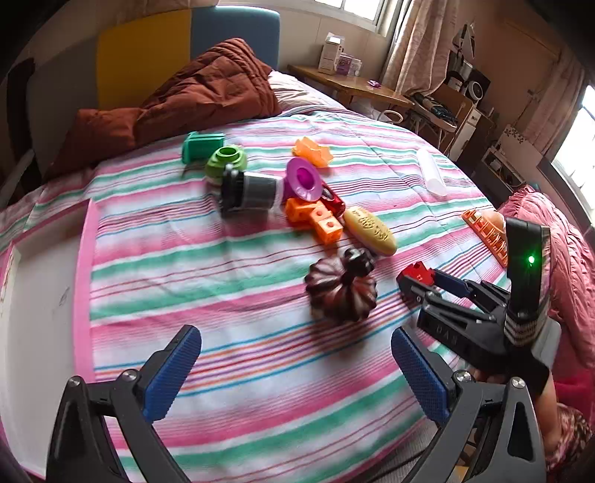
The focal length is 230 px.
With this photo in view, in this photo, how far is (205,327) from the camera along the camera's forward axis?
0.561 feet

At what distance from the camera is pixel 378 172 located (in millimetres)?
372

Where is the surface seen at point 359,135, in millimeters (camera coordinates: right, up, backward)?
(145, 281, -450)

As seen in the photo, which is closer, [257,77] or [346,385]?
[346,385]

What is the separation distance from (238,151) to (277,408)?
28.1cm

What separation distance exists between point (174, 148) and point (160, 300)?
27.6cm

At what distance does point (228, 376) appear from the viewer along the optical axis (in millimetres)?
151

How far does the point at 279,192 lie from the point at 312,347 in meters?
0.161

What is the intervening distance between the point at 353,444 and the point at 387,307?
13.6 cm

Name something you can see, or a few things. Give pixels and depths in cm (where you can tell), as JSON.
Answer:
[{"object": "pink-rimmed white tray", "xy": [84, 260]}, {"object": "brown quilt", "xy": [193, 100], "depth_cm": 31.1}, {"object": "dark brown pumpkin", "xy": [340, 292], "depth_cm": 17.2}]

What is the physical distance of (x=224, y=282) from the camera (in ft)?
0.652

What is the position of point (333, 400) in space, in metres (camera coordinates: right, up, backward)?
(0.029, -0.110, -0.152)

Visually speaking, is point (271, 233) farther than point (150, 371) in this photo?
Yes

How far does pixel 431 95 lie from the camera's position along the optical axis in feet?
3.970

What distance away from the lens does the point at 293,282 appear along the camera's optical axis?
0.699ft

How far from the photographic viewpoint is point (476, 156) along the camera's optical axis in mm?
1657

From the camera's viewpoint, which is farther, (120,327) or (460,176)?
(460,176)

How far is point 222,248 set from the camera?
22.1 centimetres
